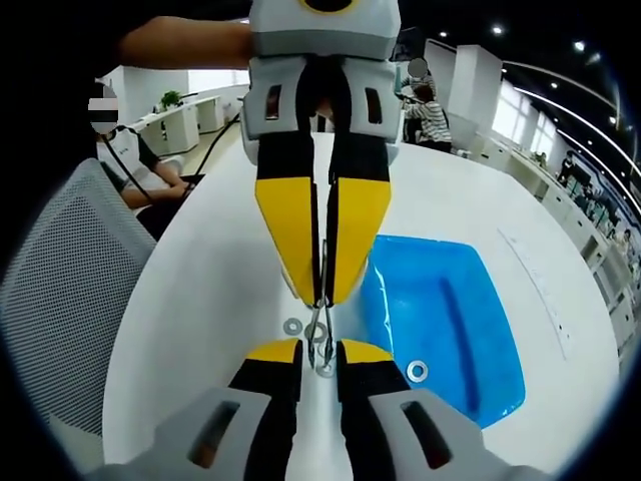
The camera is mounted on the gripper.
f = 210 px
Of the two, the surface at (467, 139) and the table seen at (189, 301), which one is farther back? the surface at (467, 139)
How far away does the container seen at (471, 321) sit from the point where this was shot? 0.16m
Which is farther away in this picture, the surface at (252, 90) or the surface at (471, 348)? the surface at (471, 348)
the depth at the surface at (373, 217)? 0.08m
Tell me how far into the scene the surface at (435, 116) sits, measured from the camera. 1.55m
Estimate how far the surface at (467, 139) lies from the table seen at (189, 301) in the physical scene. 2.48m
I'd like the distance from the camera to the surface at (220, 78). 2.87m
Distance from camera to the surface at (304, 184): does it exceed 0.045m? (yes/no) yes
